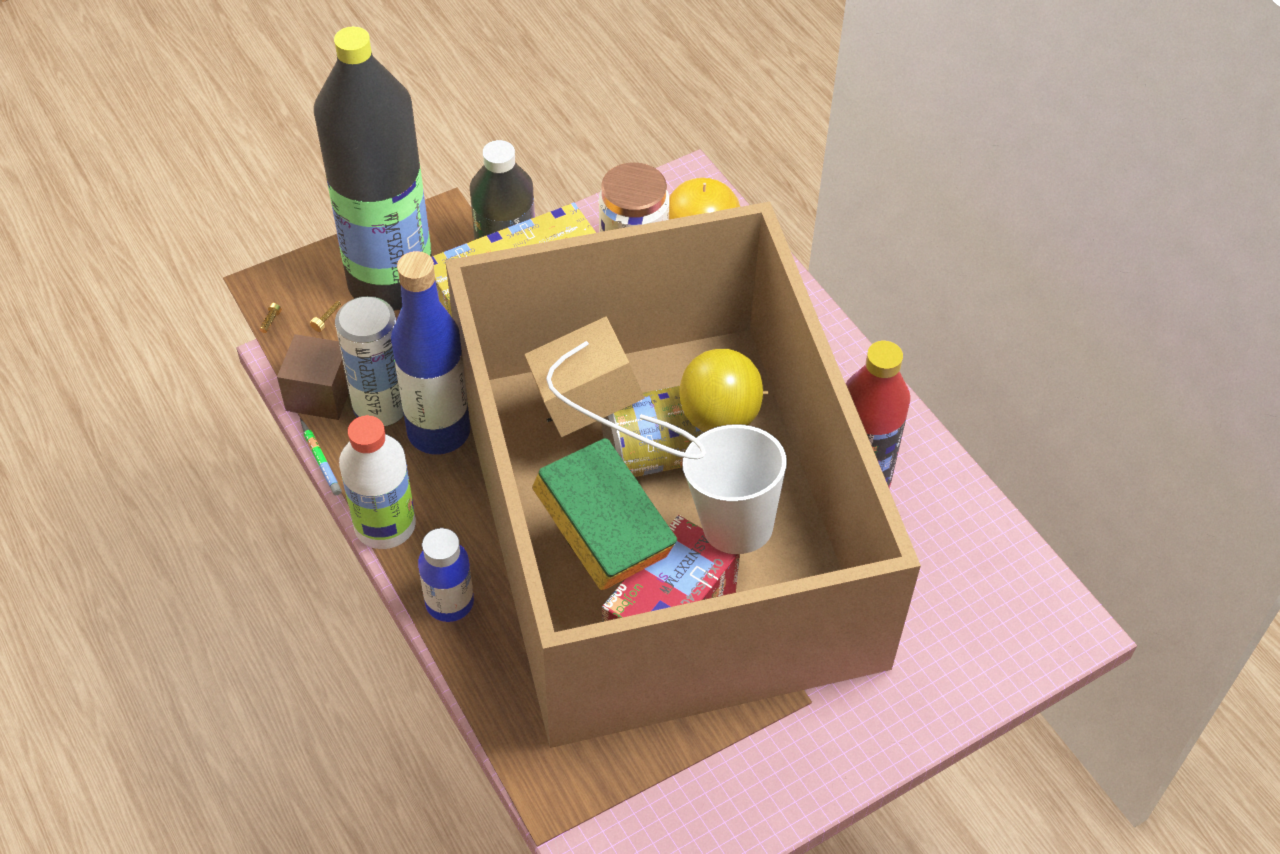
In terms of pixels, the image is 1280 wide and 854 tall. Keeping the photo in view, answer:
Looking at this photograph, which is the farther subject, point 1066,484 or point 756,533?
point 1066,484

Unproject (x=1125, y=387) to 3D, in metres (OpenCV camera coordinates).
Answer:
(0.473, -0.038, 1.643)

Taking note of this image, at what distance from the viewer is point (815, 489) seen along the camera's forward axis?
5.034 ft

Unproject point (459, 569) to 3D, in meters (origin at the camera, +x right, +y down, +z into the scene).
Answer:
(-0.152, 0.120, 1.417)

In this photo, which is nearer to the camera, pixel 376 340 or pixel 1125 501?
pixel 376 340

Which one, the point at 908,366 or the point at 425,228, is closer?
the point at 425,228

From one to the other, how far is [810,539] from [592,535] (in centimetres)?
23.9

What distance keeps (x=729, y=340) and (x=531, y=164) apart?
1074 millimetres

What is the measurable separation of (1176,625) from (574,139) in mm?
1323

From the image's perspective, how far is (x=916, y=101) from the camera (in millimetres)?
1753

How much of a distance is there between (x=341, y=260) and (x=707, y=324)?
38.3cm

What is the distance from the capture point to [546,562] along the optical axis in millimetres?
1502

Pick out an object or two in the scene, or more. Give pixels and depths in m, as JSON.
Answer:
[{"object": "sponge", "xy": [604, 513], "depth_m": 1.392}, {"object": "bottle", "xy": [377, 485], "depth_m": 1.432}]

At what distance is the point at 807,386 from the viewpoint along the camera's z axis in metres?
1.491

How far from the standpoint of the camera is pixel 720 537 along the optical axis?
4.604 feet

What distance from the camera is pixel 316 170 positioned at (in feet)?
8.633

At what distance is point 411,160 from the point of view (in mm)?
1544

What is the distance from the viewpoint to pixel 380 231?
158.3 centimetres
